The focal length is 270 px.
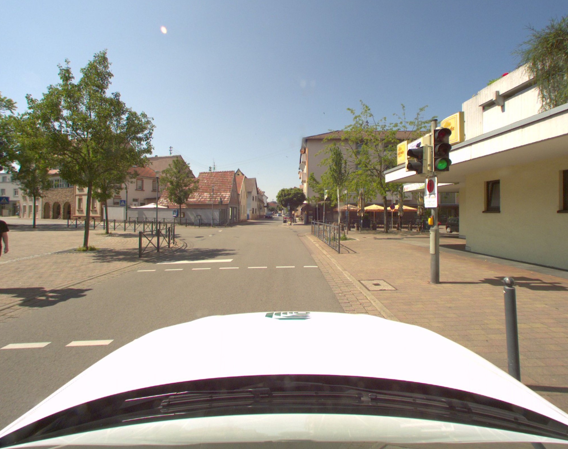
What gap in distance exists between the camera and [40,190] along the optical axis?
82.7 feet

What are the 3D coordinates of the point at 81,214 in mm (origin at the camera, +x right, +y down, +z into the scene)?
(-30731, -1598, 41460)

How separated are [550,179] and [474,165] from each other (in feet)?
5.46

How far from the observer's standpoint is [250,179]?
198ft

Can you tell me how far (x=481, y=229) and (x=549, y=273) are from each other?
3418 mm

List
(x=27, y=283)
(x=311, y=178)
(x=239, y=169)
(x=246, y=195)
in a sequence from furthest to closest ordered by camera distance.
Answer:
1. (x=239, y=169)
2. (x=246, y=195)
3. (x=311, y=178)
4. (x=27, y=283)

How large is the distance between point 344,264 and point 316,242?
5.76m

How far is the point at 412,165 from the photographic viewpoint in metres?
5.42

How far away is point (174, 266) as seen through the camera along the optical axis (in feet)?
26.3

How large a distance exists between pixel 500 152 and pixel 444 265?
2.91 meters

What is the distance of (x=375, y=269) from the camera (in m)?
6.76

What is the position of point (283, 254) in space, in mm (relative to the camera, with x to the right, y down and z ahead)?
(-50, 1026, 9871)

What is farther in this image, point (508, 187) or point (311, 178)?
point (311, 178)

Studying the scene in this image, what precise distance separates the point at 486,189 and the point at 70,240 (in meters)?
19.8

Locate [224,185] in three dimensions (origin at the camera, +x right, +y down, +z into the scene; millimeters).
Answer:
(-8451, -5456, 38771)

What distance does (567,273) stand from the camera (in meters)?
5.98

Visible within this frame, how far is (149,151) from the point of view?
11839 mm

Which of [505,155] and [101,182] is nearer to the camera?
[505,155]

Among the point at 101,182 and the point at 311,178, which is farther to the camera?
the point at 311,178

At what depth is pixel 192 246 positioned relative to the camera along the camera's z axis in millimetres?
14048

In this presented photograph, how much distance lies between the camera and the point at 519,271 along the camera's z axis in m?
6.28

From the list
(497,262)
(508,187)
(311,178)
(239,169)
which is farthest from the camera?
(239,169)

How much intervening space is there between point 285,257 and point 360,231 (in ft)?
41.5
